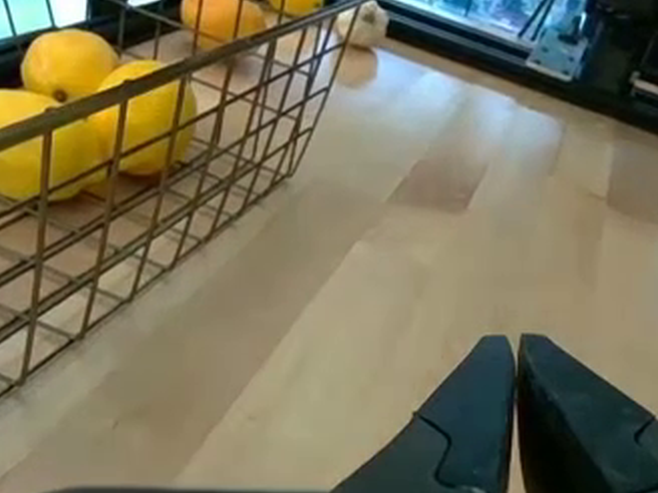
(1) Could you check which is nearer to the camera, the surface at column 634, row 381 or the surface at column 39, row 465?
Solution: The surface at column 39, row 465.
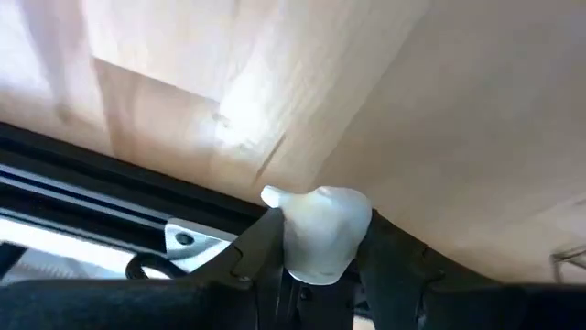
(2) Could you check which is nearer to the camera, the surface at column 444, row 249 or the surface at column 268, row 40?
Solution: The surface at column 268, row 40.
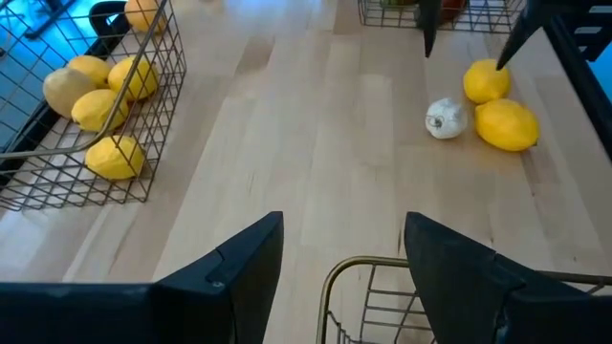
(3) Could you check which is nearer to the camera, the surface at column 427, row 62 or the surface at column 59, row 98?
Solution: The surface at column 59, row 98.
